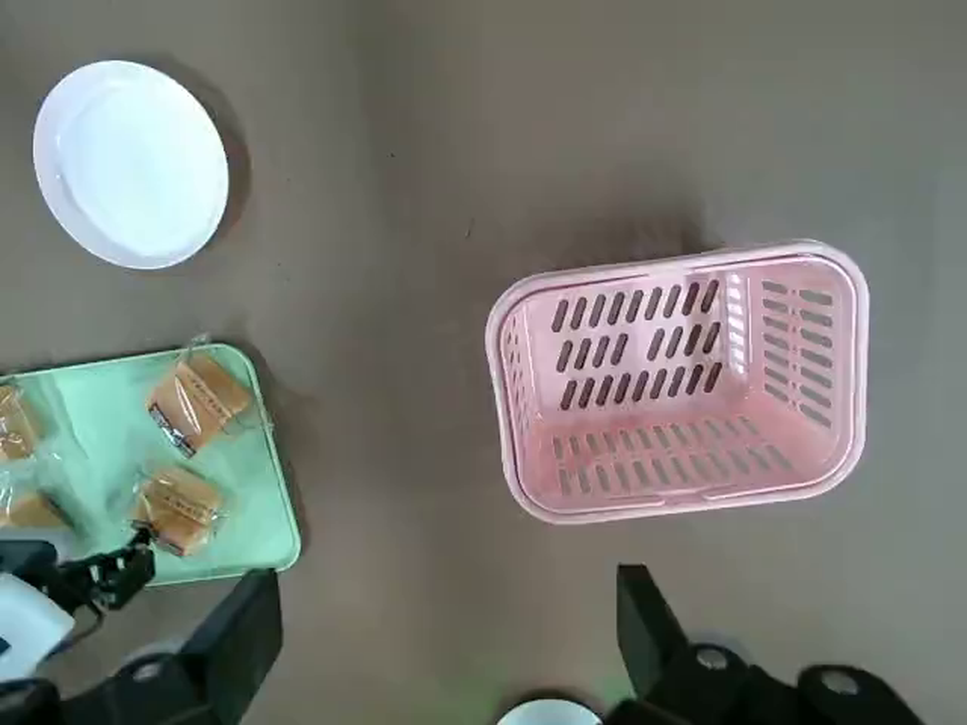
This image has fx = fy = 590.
In this photo, the way the white plate @ (129, 151) must go, left or right, to reach the pink basket @ (686, 384) is right.
Toward the pink basket @ (686, 384), the white plate @ (129, 151) must move in the image in this vertical direction: down.
